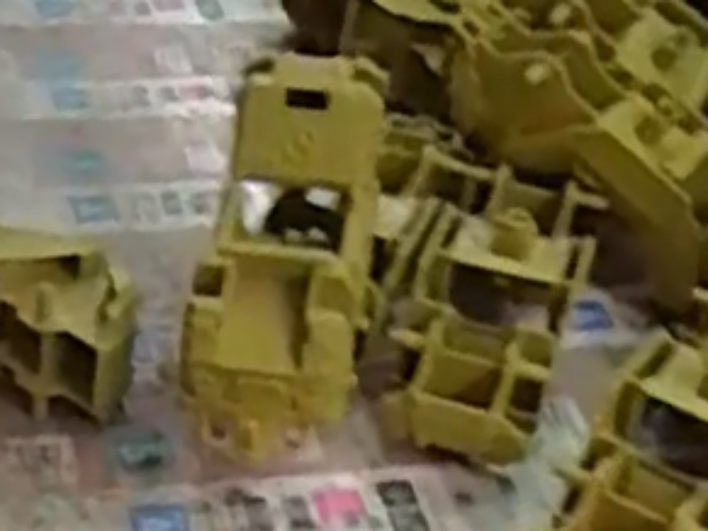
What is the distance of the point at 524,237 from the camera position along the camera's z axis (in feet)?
1.873

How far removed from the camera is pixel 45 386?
52.4 centimetres

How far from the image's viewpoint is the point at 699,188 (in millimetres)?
616

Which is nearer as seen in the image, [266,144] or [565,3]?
[266,144]

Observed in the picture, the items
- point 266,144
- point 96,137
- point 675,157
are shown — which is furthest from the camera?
point 96,137

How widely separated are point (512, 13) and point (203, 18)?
0.227 m

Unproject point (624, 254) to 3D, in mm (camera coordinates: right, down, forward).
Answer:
(117, -5, 664)

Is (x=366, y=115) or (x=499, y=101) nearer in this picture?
(x=366, y=115)

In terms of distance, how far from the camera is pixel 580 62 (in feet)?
2.089

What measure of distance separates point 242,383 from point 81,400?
84 mm

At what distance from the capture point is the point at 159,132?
71.7 cm

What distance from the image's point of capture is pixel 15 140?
702 millimetres

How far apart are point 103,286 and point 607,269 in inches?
9.66

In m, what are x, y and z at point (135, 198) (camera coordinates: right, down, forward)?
(-0.097, -0.030, 0.657)

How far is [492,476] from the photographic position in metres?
0.537

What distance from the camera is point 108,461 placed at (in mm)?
521

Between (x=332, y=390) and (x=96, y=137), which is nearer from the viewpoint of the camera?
(x=332, y=390)

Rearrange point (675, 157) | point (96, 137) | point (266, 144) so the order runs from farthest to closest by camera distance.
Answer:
point (96, 137)
point (675, 157)
point (266, 144)

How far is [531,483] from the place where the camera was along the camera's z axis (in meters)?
0.531

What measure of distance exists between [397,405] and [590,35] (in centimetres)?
21.3

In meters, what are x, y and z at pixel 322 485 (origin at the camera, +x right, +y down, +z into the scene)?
(-0.011, 0.077, 0.520)

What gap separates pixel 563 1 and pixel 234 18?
23.5 cm

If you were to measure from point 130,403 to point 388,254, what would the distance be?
0.112m
